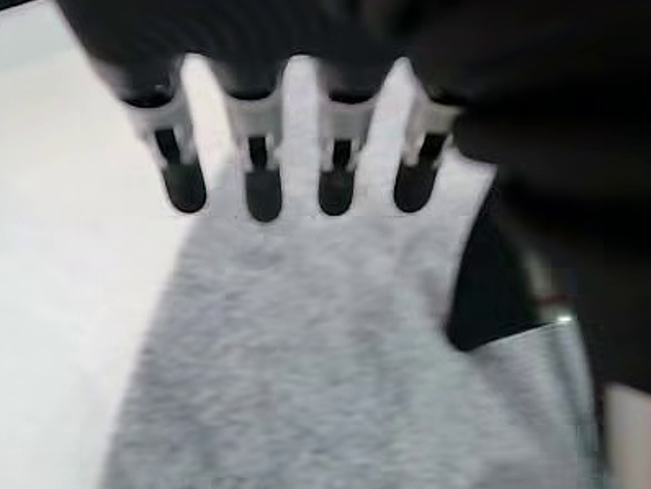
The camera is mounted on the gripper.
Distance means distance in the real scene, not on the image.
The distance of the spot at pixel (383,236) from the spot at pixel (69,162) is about 49.9 cm.
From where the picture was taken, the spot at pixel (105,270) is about 69.6 cm away.
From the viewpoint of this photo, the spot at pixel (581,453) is 61.9 cm away.
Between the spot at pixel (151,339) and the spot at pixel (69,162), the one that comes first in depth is the spot at pixel (151,339).
